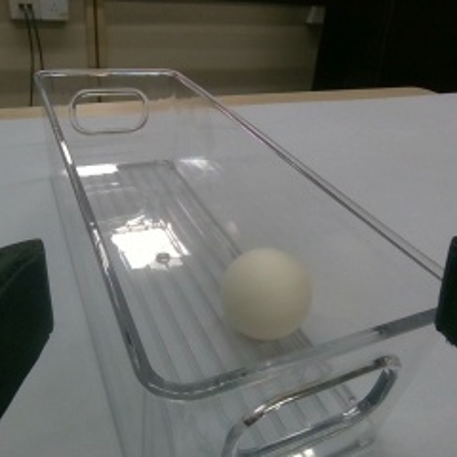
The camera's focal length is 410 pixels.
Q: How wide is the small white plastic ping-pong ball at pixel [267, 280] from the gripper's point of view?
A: 3.9 cm.
